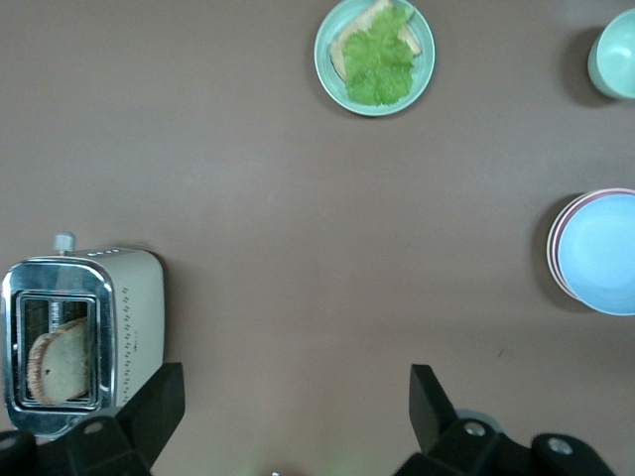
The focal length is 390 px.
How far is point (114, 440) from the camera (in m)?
0.100
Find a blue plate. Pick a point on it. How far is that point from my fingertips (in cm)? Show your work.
Where the fingertips would meet: pixel (296, 387), depth: about 16.4 cm
Blue plate: pixel (596, 248), depth: about 65.4 cm
Ahead = object depth - fingertip depth = 65.4 - 16.4 = 49.0 cm
Right of the fingertips: about 48.4 cm
Down from the fingertips: about -5.2 cm
Total distance = sqrt(ahead^2 + right^2 + down^2) = sqrt(49.0^2 + 48.4^2 + (-5.2)^2) = 69.1 cm
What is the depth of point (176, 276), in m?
0.670
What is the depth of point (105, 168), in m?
0.659
